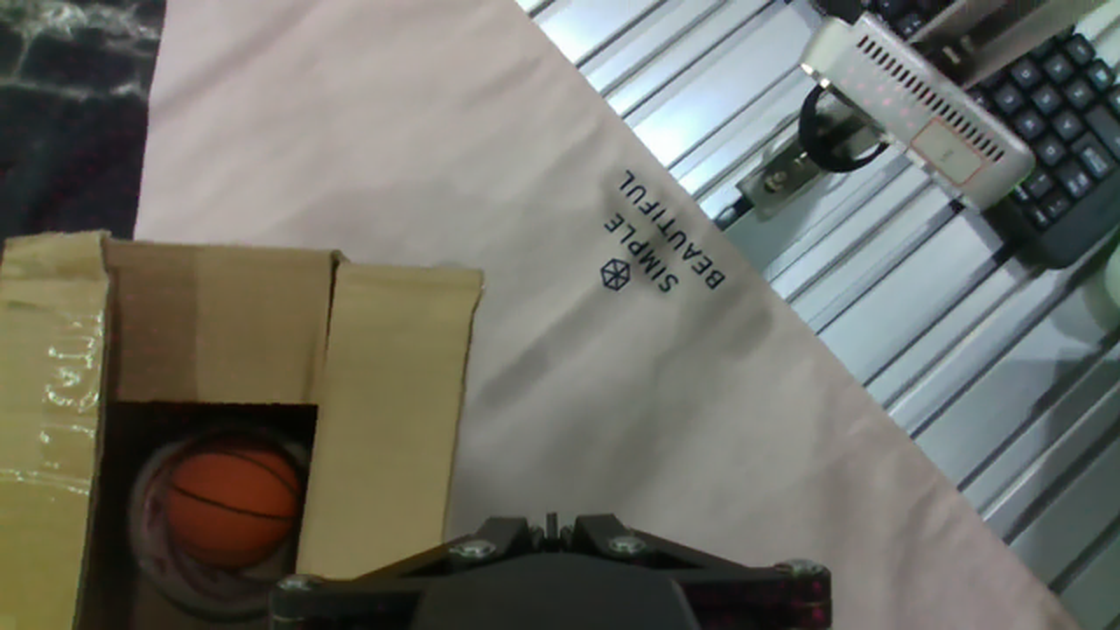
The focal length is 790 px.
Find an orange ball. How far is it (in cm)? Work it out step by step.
Pixel: (235, 490)
Edges: (219, 567), (245, 440)
Span in pixels = sqrt((245 - 219)**2 + (567 - 440)**2) = 130 px
True span ~ 5.7 cm
Depth = focal length * true span / span in pixels = 790 * 5.7 / 130 = 34.6 cm
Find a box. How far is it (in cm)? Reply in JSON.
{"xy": [165, 338], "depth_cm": 28.3}
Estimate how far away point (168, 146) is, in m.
0.423
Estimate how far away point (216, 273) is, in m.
0.286
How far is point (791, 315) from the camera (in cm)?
44.8
